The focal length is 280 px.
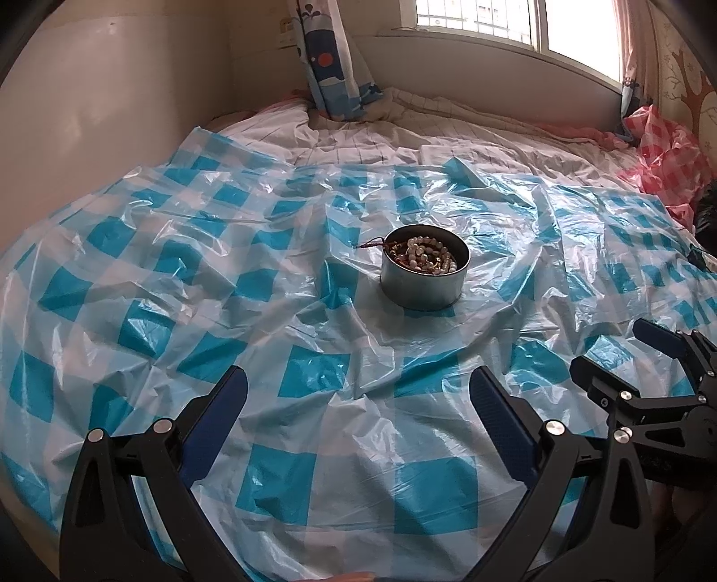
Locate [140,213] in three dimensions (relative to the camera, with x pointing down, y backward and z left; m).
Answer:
(-0.109, -0.287, 0.301)

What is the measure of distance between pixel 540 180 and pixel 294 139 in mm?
652

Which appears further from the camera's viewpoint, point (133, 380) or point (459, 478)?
point (133, 380)

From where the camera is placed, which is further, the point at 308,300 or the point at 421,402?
the point at 308,300

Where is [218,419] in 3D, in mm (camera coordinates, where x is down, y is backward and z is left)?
(46, -83, 50)

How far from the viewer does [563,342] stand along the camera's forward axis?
22.9 cm

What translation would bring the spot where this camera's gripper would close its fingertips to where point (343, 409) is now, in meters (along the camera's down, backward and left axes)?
(0.052, -0.059, 0.009)

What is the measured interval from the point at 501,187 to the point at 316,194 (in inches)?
15.12

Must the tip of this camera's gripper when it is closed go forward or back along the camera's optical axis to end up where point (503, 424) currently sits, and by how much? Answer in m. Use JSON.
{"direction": "back", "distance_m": 0.051}

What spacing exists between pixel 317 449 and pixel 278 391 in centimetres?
6.6

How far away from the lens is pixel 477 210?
0.431m

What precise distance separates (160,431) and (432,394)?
0.190 m

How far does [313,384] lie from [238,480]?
0.341 feet

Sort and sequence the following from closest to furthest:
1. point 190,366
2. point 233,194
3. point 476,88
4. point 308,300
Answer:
point 190,366 < point 308,300 < point 233,194 < point 476,88

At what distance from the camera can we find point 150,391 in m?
0.193

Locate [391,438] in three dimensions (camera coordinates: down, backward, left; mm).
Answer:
(106, -178, -26)

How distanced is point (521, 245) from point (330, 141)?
61.4 cm

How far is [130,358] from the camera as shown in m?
0.198

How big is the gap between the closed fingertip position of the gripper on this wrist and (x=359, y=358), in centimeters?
11.2

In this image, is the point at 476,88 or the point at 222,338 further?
the point at 476,88

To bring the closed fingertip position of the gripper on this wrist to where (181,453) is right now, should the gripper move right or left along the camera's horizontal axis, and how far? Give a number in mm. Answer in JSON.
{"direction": "left", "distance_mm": 51}

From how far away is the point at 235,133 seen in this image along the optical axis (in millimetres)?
559

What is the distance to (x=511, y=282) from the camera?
0.948 feet

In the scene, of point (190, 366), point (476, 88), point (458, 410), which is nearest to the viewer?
point (458, 410)

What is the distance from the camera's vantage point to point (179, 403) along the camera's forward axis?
0.638 ft

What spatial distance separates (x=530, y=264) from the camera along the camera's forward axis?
297 millimetres

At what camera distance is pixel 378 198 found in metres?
0.485
